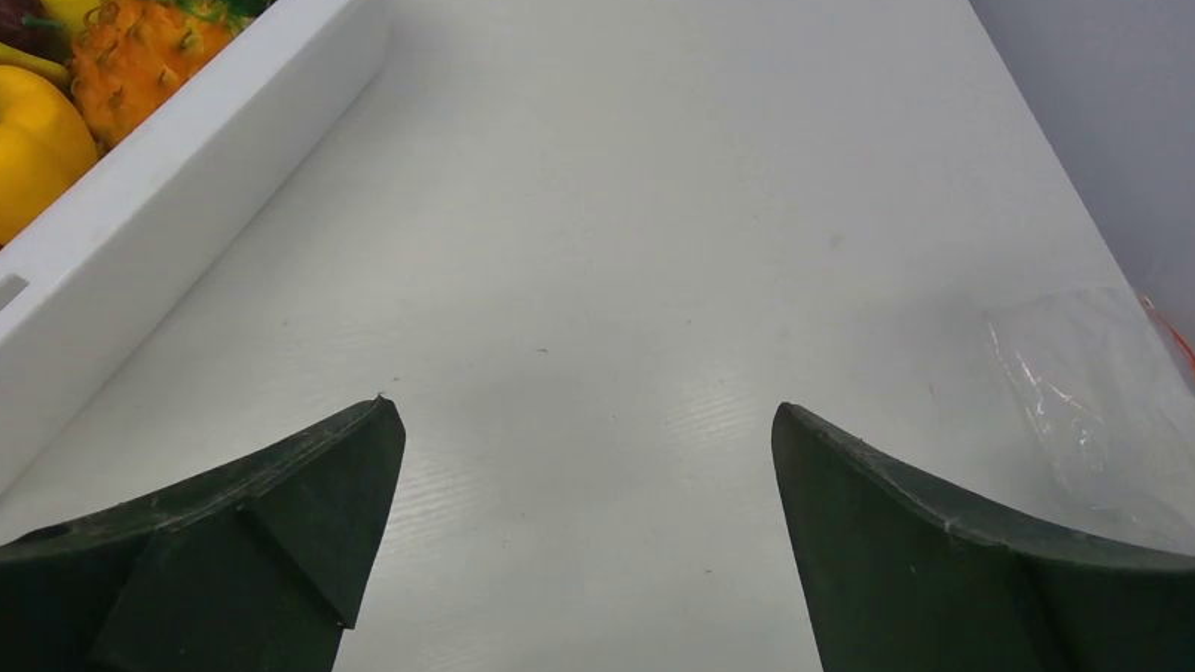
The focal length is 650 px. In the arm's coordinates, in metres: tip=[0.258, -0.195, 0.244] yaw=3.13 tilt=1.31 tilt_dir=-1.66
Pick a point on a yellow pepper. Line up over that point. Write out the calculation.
Yellow pepper: at (28, 141)
Where the gripper would land: (470, 535)
Gap right in the picture ≈ -0.207 m
Gap up in the picture ≈ 0.135 m
Picture right, in the arm's axes = (cos(yaw), sin(yaw)) = (cos(3.13), sin(3.13)) = (-1.000, 0.012)
Picture up, in the arm's axes = (-sin(yaw), cos(yaw)) = (-0.012, -1.000)
Move = gap right × picture right + gap up × picture up = -0.207 × (-1.000, 0.012) + 0.135 × (-0.012, -1.000) = (0.205, -0.137) m
Target = tip + move = (0.258, -0.195) + (0.205, -0.137) = (0.463, -0.332) m
Length of the move = √(0.205² + (-0.137)²) = 0.247 m
Lined up before the move (within 0.02 m)? 0.247 ≥ 0.02, so no
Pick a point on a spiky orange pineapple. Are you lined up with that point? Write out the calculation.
Spiky orange pineapple: at (156, 33)
Where the gripper would land: (470, 535)
Gap right in the picture ≈ -0.174 m
Gap up in the picture ≈ 0.200 m
Picture right, in the arm's axes = (cos(yaw), sin(yaw)) = (cos(3.13), sin(3.13)) = (-1.000, 0.012)
Picture up, in the arm's axes = (-sin(yaw), cos(yaw)) = (-0.012, -1.000)
Move = gap right × picture right + gap up × picture up = -0.174 × (-1.000, 0.012) + 0.200 × (-0.012, -1.000) = (0.172, -0.202) m
Target = tip + move = (0.258, -0.195) + (0.172, -0.202) = (0.430, -0.397) m
Length of the move = √(0.172² + (-0.202)²) = 0.265 m
Lined up (within 0.02 m)? 0.265 ≥ 0.02, so no
